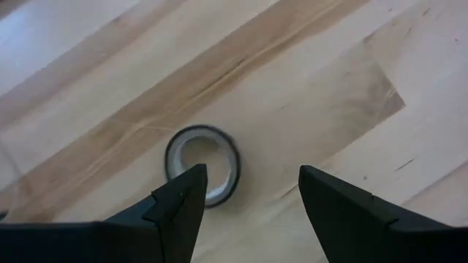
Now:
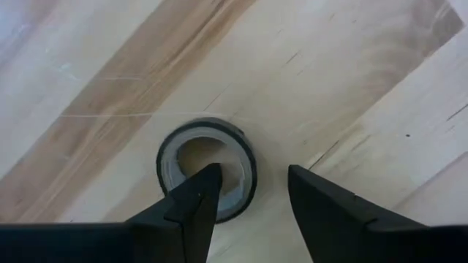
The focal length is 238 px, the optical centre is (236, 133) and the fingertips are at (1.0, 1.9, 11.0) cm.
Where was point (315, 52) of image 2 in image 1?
[301, 105]
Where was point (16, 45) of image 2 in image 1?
[91, 67]
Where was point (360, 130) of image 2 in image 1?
[330, 167]
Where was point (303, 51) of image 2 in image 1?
[292, 103]
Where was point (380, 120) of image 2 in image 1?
[346, 162]
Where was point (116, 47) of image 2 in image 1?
[158, 80]
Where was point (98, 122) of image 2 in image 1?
[133, 128]
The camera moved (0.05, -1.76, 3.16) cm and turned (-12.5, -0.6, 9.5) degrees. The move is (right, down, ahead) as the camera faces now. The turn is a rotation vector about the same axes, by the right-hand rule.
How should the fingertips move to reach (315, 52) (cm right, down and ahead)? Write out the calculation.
In image 1: (301, 105)
Lens distortion: small
With the camera's turn undone = (301, 105) rotated by (12.5, 0.6, -9.5) degrees = (297, 39)
Shift in x = 297 − 315 = -18 px
Pixels from centre = 297 − 236 = 61 px
Depth = (focal length × move right − pixels from centre × move ahead) ÷ shift = (238 × 0.05 − 61 × 3.16) ÷ (-18) = (11.9 − 192.76) ÷ (-18) = -180.86 ÷ (-18) = 10.0 cm
Right of the camera = (x − centre x) × depth ÷ focal length = (315 − 236) × 10.0 ÷ 238 = 3.3 cm
Down from the camera = (y − centre y) × depth ÷ focal length = (52 − 133) × 10.0 ÷ 238 = -3.4 cm
Offset = (right, down, depth) − fingertips = (3.3, -3.4, 10.0) − (1.0, 1.9, 11.0) = (2.3, -5.3, -1.0) cm
If I closed now, would that point be between the fingertips? no
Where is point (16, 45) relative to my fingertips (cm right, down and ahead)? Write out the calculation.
In image 1: (91, 67)
Lens distortion: small
With the camera's turn undone = (91, 67) rotated by (12.5, 0.6, -9.5) degrees = (69, 35)
Shift in x = 69 − 16 = 53 px
Pixels from centre = 69 − 236 = -167 px
Depth = (focal length × move right − pixels from centre × move ahead) ÷ shift = (238 × 0.05 − (-167) × 3.16) ÷ 53 = (11.9 − (-527.72)) ÷ 53 = 539.62 ÷ 53 = 10.2 cm
Right of the camera = (x − centre x) × depth ÷ focal length = (16 − 236) × 10.2 ÷ 238 = -9.4 cm
Down from the camera = (y − centre y) × depth ÷ focal length = (45 − 133) × 10.2 ÷ 238 = -3.8 cm
Offset = (right, down, depth) − fingertips = (-9.4, -3.8, 10.2) − (1.0, 1.9, 11.0) = (-10.4, -5.7, -0.8) cm
If I closed now, would that point be between the fingertips? no
